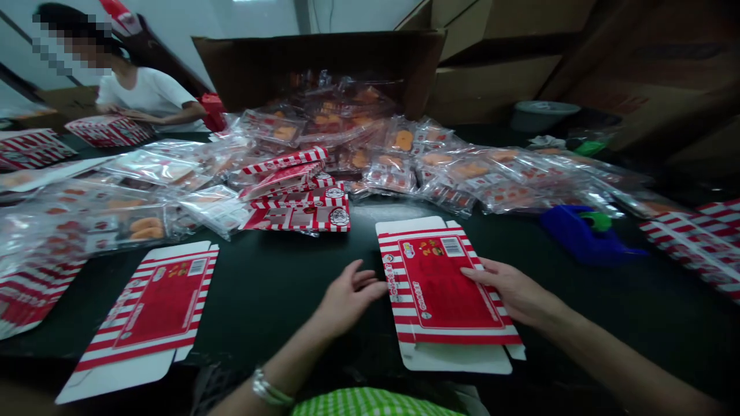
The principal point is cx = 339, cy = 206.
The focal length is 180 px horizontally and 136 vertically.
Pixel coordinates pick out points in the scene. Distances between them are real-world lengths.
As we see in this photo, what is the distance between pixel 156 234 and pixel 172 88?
1.091m

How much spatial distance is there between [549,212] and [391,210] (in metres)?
0.341

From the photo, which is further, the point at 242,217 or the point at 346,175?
the point at 346,175

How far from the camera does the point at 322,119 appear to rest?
60.5 centimetres

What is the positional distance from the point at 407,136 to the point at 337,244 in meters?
0.492

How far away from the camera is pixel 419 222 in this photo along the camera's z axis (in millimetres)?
353

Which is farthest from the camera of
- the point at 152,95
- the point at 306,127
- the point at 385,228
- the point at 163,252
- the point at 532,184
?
the point at 152,95

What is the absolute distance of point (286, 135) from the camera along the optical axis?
0.578m

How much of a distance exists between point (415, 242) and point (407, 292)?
0.341ft

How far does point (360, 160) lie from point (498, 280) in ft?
1.599

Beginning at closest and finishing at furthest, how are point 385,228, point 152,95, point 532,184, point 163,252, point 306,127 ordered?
1. point 385,228
2. point 163,252
3. point 532,184
4. point 306,127
5. point 152,95

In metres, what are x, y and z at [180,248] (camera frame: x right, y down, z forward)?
(-0.359, 0.126, 0.411)

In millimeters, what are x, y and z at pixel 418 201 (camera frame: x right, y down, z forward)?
(230, -19, 529)

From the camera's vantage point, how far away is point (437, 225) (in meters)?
0.340

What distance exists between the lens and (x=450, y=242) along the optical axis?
308 millimetres

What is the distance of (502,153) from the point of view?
0.530m

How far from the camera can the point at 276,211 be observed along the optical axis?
18.81 inches

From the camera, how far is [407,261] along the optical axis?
0.308 m

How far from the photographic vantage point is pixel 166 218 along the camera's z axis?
0.441 m

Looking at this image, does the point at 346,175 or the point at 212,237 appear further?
the point at 346,175

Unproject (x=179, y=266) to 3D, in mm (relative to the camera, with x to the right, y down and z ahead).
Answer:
(-328, 163, 374)

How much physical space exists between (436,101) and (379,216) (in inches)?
42.28
